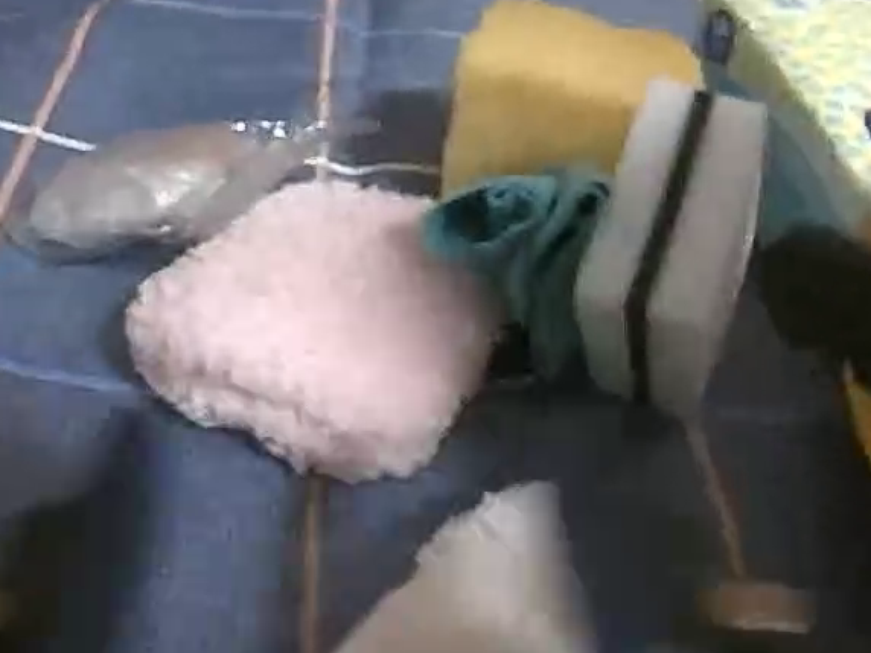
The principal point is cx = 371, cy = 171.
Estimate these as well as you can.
Relative to the camera, where is the yellow sponge? Axes are x right, y down, z forward; units are m.
Answer:
(0.049, -0.027, 0.226)
